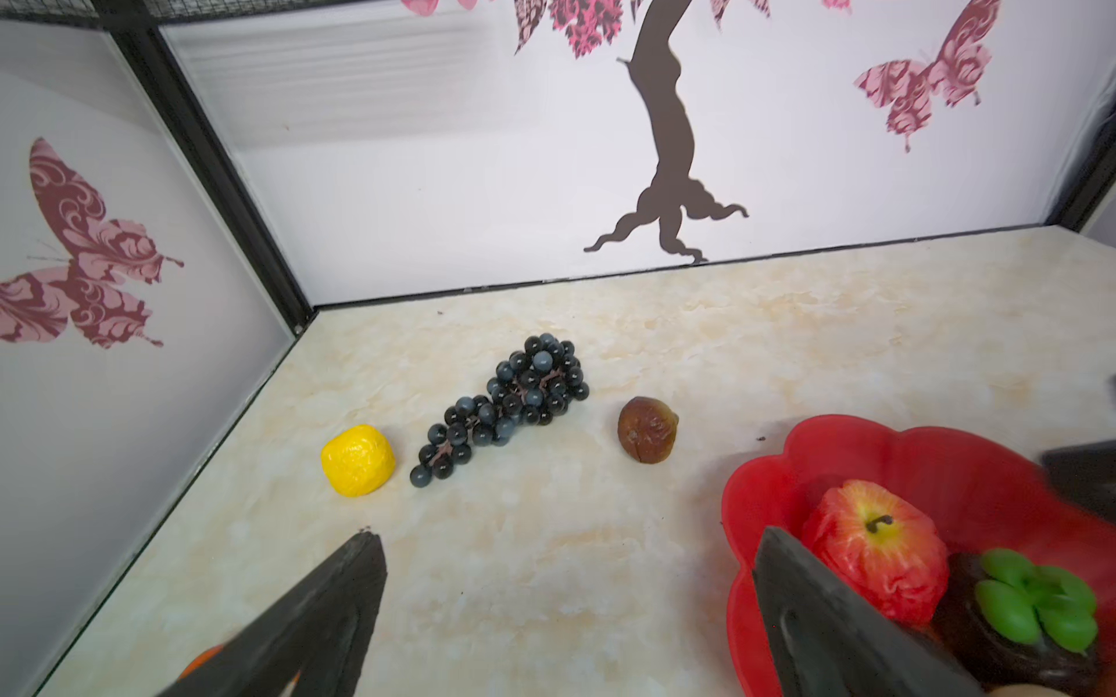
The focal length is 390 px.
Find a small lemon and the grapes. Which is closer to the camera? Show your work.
Small lemon: at (358, 460), depth ≈ 31.5 cm
Grapes: at (513, 398), depth ≈ 34.9 cm
Depths: 31.5 < 34.9
Closer to the camera: small lemon
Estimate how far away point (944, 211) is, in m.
0.61
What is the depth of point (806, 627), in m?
0.08
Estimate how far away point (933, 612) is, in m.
0.21
